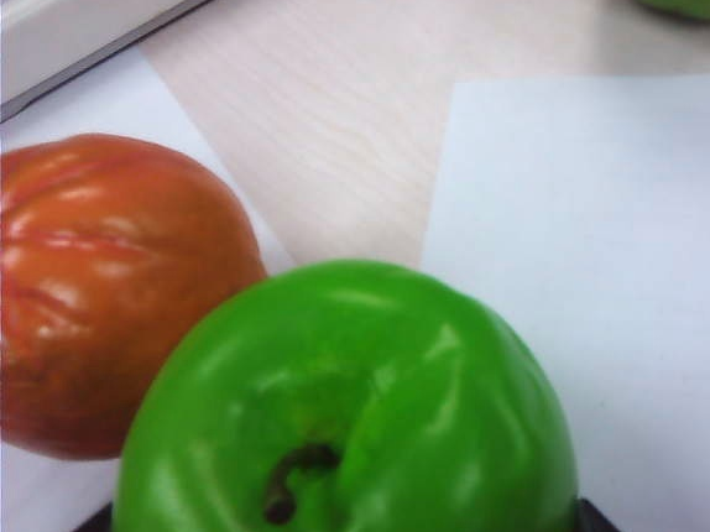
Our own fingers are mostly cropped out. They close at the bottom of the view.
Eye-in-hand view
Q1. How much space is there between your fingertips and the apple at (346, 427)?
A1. Approx. 2.0 cm

